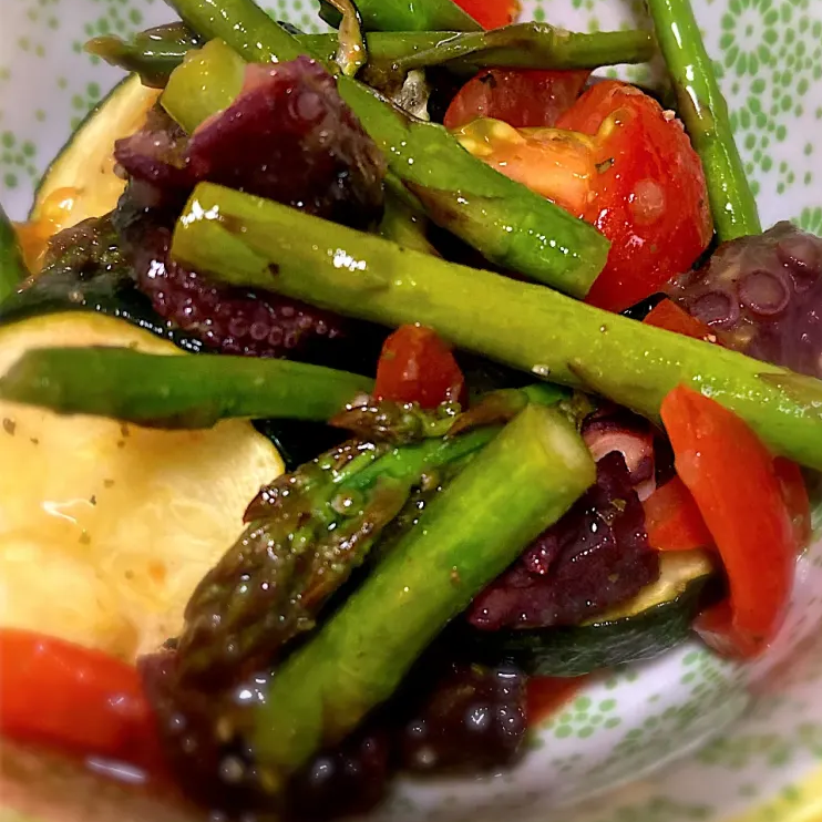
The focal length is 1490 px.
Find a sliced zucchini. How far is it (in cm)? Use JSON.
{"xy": [612, 629], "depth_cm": 14.4}
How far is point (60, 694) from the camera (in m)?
0.13
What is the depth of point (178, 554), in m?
0.14
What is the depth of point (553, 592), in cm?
13.9
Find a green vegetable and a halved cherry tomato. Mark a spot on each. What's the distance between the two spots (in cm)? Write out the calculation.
Green vegetable: at (521, 327), depth ≈ 14.2 cm
Halved cherry tomato: at (736, 510), depth ≈ 13.9 cm
Offset across the image ≈ 2.7 cm
Depth offset = 14.2 - 13.9 = 0.3 cm
Straight-line distance = sqrt(offset across the image^2 + depth offset^2) = sqrt(2.7^2 + 0.3^2) = 2.7 cm
